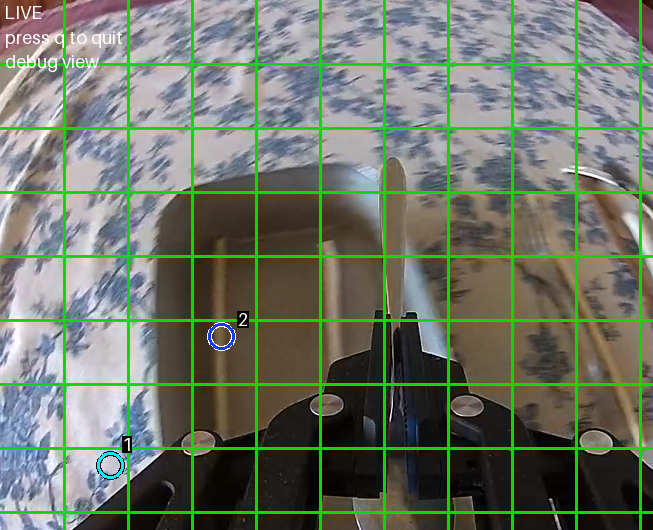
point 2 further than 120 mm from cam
yes

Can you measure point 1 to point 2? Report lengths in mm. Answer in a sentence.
The distance is about 101 mm.

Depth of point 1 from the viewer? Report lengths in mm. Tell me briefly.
Around 184 mm.

